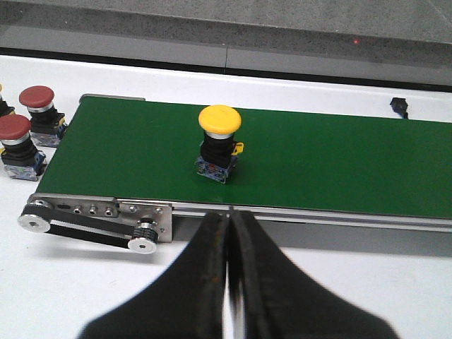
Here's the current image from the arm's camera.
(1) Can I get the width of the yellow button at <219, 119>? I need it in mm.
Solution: 37 mm
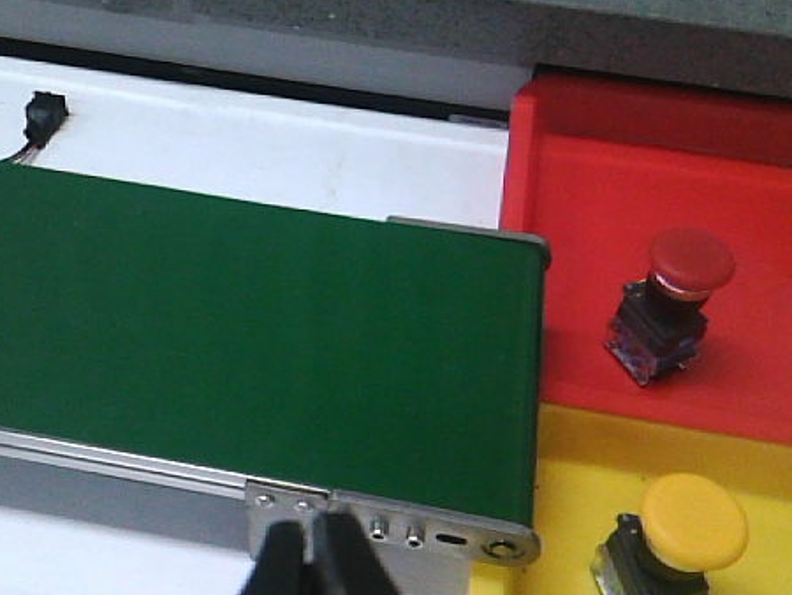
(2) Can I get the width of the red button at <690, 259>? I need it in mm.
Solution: 36 mm
